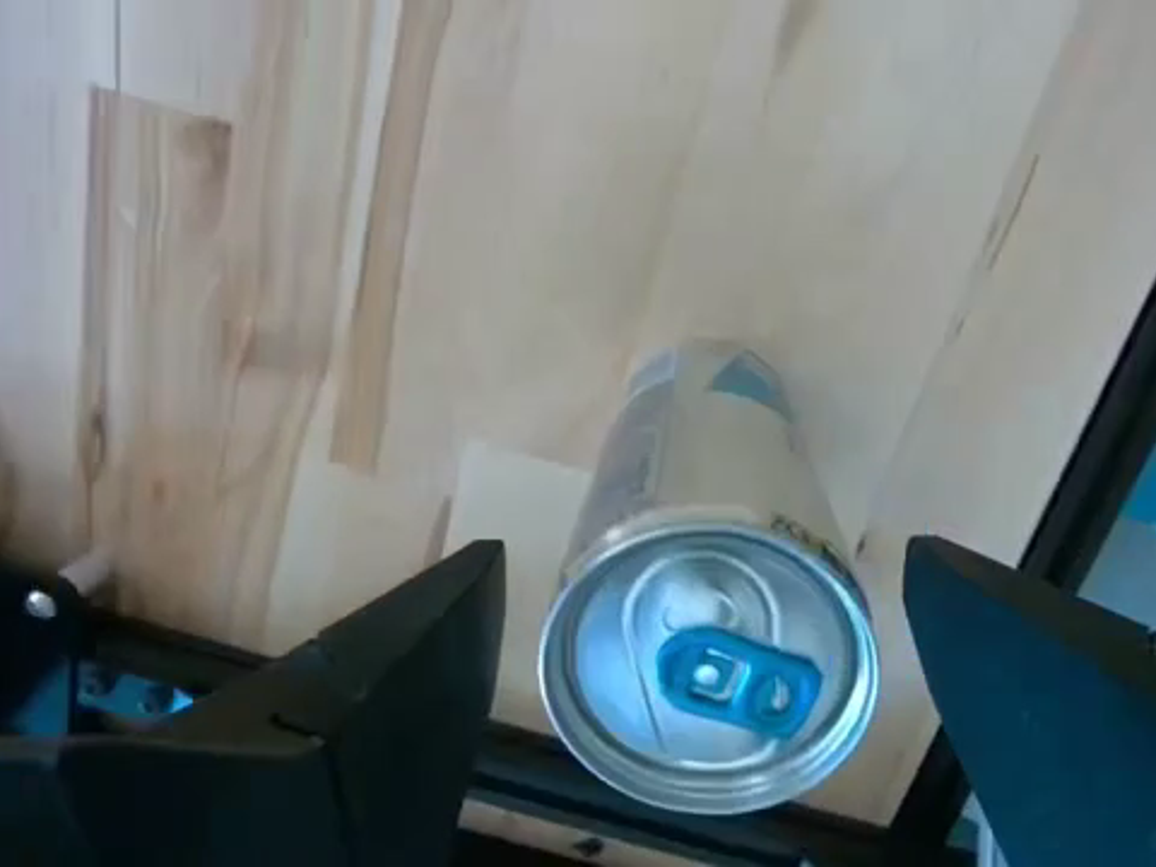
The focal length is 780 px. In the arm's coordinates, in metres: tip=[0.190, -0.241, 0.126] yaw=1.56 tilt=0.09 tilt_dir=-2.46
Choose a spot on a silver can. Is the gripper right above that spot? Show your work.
Silver can: pixel (709, 605)
Where the gripper would land: (712, 568)
Offset right in the image: about 0.000 m
Offset up in the image: about -0.005 m
Image right, in the arm's axes = (cos(yaw), sin(yaw)) = (cos(1.56), sin(1.56)) = (0.011, 1.000)
Image up, in the arm's axes = (-sin(yaw), cos(yaw)) = (-1.000, 0.011)
Move = offset right * image right + offset up * image up = 0.000 * (0.011, 1.000) + (-0.005) * (-1.000, 0.011) = (0.005, 0.000) m
New position = tip + move = (0.190, -0.241) + (0.005, 0.000) = (0.195, -0.241) m
Distance to move = sqrt(0.005^2 + 0.000^2) = 0.005 m
Lined up (within 0.02 m)? 0.005 < 0.02, so yes
